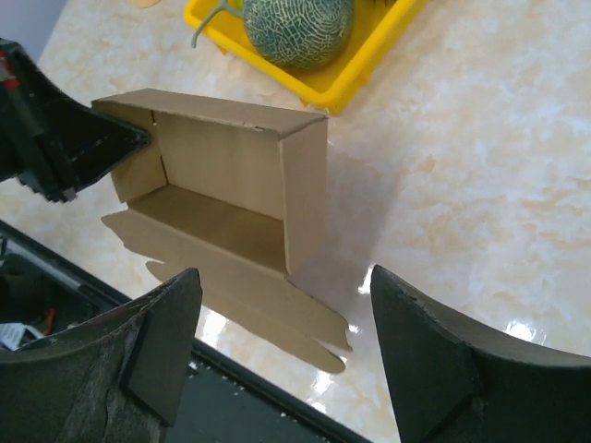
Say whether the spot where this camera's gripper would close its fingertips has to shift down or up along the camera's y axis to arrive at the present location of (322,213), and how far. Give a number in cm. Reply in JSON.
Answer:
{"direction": "up", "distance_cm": 2.8}

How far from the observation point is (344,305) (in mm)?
377

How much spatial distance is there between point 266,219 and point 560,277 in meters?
0.268

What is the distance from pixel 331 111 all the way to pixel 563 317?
0.301m

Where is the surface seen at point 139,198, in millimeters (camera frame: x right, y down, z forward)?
(-142, -23, 330)

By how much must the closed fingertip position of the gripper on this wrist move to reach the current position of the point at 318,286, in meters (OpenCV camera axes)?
(0.028, 0.047, 0.241)

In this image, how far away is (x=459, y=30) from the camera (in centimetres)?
39.5

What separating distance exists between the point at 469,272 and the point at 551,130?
0.159 m

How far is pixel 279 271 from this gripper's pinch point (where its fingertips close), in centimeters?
9.8

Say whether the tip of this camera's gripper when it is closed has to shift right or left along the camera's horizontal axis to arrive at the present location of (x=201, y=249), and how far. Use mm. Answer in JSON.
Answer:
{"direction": "left", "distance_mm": 70}

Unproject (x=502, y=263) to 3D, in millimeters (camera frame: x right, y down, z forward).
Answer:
(195, 37, 338)

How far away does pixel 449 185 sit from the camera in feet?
1.204

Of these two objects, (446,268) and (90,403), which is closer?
(90,403)

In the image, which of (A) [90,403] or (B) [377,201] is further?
(B) [377,201]

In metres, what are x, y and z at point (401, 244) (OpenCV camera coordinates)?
(0.108, 0.020, 0.371)

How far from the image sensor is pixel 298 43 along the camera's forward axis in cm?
35.9

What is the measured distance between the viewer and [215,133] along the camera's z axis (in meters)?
0.278

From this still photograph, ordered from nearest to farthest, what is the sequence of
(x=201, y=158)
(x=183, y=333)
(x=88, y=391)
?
(x=88, y=391) → (x=183, y=333) → (x=201, y=158)

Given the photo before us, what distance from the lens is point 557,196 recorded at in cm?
33.4

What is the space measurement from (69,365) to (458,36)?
18.13 inches

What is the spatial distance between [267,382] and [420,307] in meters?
0.331

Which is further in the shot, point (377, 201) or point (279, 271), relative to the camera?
point (377, 201)

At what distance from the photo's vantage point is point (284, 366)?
0.385m

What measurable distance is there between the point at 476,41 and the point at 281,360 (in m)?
0.402

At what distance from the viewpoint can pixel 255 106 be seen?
0.804 ft

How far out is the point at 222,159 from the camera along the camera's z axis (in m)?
0.290

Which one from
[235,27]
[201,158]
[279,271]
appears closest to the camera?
[279,271]
